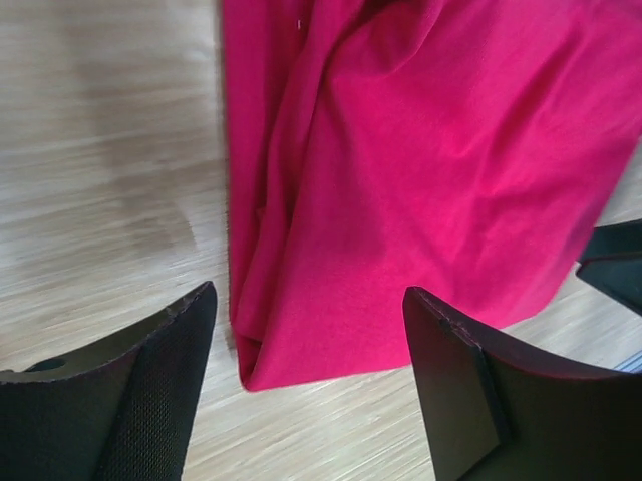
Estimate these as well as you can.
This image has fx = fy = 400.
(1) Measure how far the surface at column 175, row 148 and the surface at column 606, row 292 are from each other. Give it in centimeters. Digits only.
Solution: 24.1
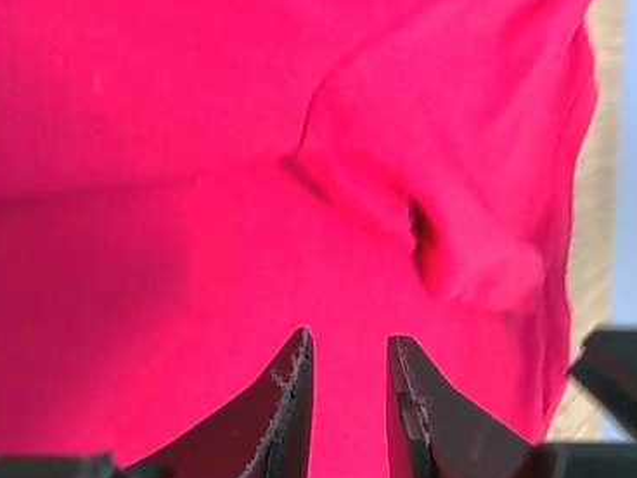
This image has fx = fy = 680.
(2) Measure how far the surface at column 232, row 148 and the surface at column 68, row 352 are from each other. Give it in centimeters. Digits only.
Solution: 6.1
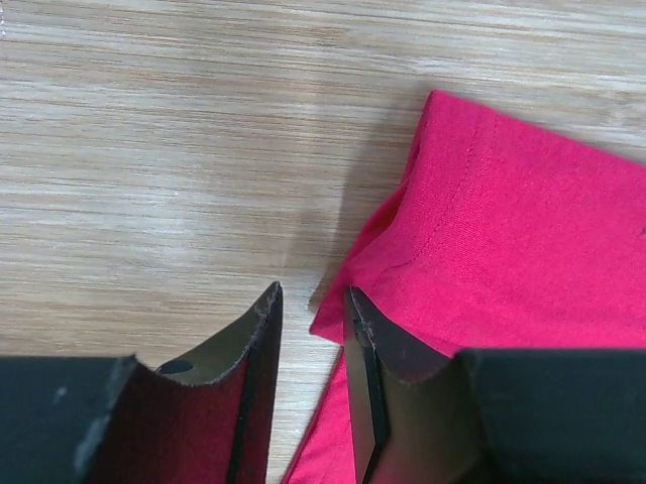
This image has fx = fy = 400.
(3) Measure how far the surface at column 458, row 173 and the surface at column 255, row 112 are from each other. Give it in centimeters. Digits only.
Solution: 7.2
